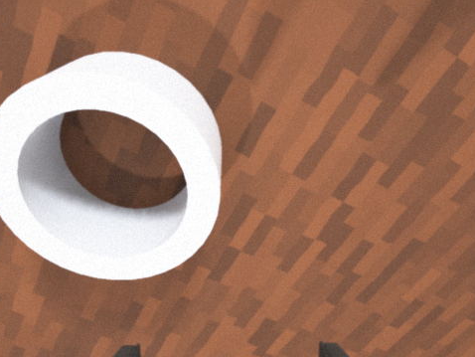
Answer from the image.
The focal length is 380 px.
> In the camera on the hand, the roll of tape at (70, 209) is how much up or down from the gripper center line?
up: 0.7 inches
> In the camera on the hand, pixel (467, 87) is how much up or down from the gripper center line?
up: 3.2 inches
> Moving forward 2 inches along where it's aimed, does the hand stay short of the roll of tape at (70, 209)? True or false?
true
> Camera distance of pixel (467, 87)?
roughly 7.7 inches
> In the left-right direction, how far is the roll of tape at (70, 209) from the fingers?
left: 3.4 inches
